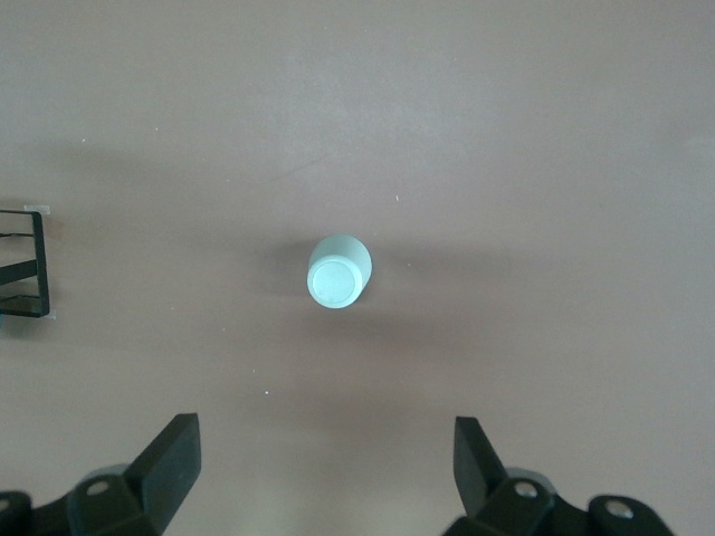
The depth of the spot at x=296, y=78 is 47.3cm.
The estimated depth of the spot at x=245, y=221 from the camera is 51.0cm.
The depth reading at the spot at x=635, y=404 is 54.6cm.
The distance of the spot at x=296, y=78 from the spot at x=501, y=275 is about 32.4cm.
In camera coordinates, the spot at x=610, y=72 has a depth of 46.1cm.
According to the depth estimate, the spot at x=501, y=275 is 51.5cm from the camera.
